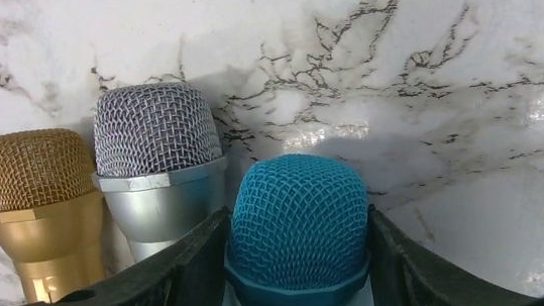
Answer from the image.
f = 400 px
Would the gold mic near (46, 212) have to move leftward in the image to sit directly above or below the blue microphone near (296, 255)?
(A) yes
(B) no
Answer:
B
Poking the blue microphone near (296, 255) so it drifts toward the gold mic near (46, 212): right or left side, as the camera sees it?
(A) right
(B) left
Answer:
A
